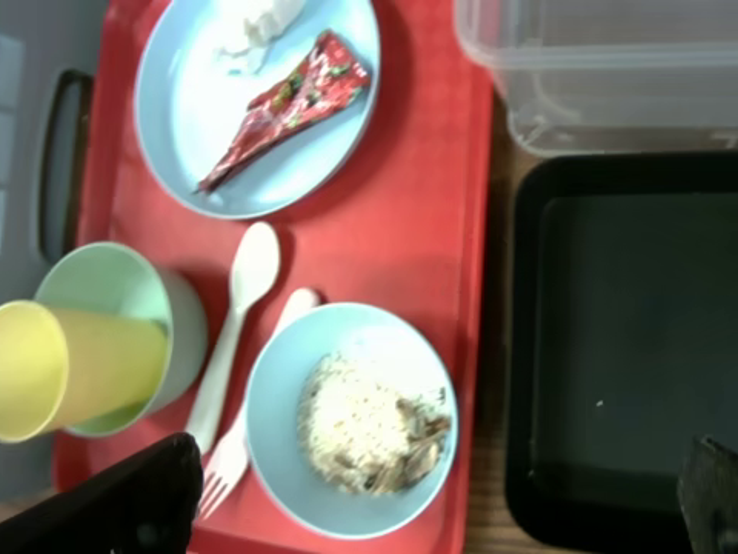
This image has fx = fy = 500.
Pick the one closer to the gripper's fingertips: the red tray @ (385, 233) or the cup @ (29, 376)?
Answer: the red tray
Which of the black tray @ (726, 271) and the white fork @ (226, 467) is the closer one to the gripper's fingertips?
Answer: the black tray
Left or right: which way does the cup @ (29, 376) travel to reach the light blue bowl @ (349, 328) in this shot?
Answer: right
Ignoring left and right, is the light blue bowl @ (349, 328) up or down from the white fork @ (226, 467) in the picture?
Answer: up
